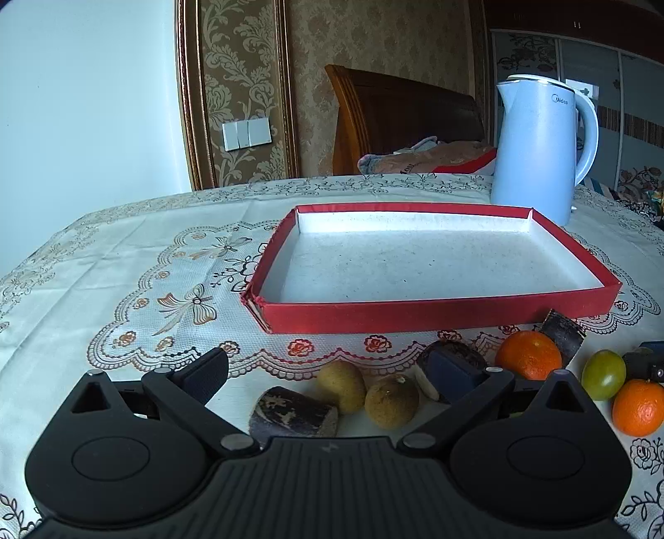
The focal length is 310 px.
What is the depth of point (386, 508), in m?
0.04
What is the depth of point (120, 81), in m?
0.59
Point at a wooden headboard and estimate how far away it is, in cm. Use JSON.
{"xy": [386, 113], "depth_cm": 127.1}
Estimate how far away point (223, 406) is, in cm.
16.7
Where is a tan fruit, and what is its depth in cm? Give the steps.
Position in the image: (340, 379)
Endpoints: (322, 393), (363, 380)
Span in pixels = sqrt((363 - 322)^2 + (393 - 380)^2) = 43 px
True span: about 2.2 cm
Distance from the camera = focal length * true span / span in pixels = 310 * 2.2 / 43 = 15.9 cm
